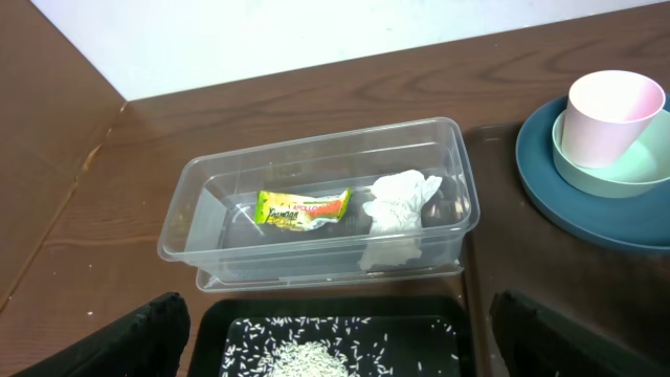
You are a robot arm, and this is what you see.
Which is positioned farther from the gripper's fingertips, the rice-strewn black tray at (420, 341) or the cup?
cup
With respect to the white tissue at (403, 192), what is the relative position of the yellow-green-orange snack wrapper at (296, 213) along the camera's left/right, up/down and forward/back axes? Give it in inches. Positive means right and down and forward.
[-5.0, 1.0, 1.3]
